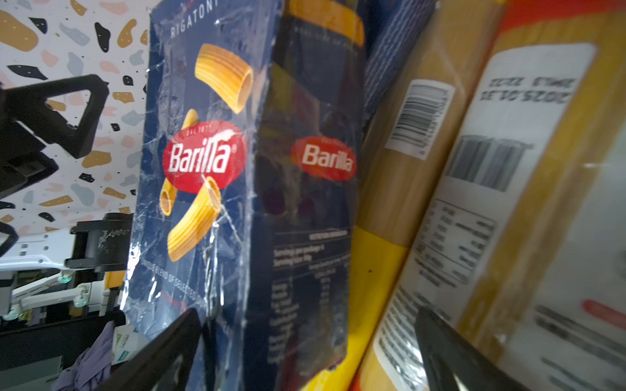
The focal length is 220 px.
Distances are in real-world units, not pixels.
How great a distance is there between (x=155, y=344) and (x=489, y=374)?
0.331ft

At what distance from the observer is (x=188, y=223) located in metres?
0.112

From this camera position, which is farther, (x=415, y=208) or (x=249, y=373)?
(x=415, y=208)

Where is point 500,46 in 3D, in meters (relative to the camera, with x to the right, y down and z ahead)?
(0.091, -0.065, 0.104)

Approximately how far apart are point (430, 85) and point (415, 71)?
13mm

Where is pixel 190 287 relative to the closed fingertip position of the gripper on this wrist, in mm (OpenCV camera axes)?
(-54, -9, 9)

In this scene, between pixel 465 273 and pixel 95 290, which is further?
pixel 95 290

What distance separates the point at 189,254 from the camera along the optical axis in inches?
4.25

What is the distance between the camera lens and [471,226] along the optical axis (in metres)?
0.100

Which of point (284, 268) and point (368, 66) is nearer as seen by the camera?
point (284, 268)

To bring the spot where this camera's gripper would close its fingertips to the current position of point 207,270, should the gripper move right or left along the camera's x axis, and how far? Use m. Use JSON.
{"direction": "left", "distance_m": 0.042}

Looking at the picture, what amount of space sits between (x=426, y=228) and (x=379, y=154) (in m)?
0.047

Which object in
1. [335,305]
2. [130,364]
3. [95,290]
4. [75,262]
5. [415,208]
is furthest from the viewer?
[95,290]

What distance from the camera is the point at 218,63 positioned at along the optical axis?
10.6cm

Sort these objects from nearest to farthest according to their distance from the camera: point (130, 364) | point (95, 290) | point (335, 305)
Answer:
1. point (130, 364)
2. point (335, 305)
3. point (95, 290)

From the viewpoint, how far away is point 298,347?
3.11 inches

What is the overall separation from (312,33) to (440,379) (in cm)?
13.1

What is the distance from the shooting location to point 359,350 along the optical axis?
0.428ft

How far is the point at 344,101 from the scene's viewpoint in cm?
9.5

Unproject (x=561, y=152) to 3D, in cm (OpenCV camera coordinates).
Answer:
(9.5, -1.4, 8.2)

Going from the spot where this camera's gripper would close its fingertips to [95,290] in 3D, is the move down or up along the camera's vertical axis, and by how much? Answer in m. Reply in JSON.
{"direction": "down", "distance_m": 0.393}

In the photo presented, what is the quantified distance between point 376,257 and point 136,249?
0.529 feet

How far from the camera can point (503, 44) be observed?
0.103 meters

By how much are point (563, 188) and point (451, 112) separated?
53mm

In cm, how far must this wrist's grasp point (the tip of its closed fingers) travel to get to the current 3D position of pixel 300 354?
1.5

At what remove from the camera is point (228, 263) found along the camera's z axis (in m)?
0.081

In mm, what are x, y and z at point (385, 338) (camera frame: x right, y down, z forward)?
(43, 76, 122)
